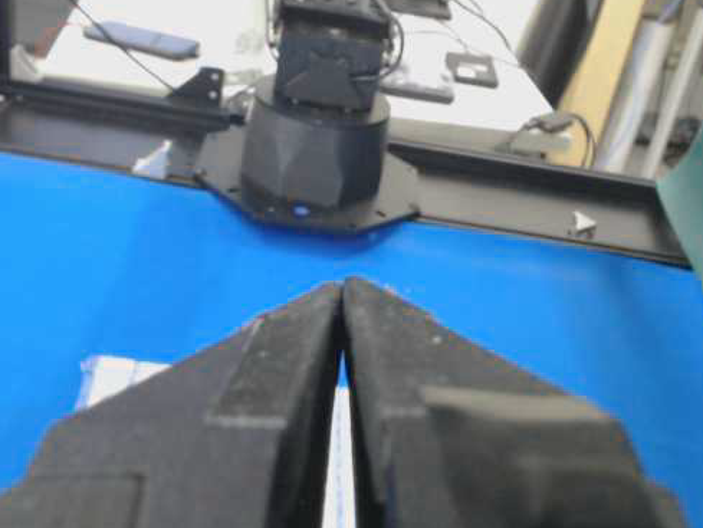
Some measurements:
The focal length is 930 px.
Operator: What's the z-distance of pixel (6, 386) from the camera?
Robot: 0.567 meters
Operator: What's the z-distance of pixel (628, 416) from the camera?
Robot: 0.649 meters
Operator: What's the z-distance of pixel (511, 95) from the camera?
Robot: 1.289 meters
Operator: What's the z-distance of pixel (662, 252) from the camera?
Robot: 0.893 meters
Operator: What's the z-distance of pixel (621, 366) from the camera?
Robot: 0.704 meters
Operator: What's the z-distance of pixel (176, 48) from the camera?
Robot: 1.173 meters
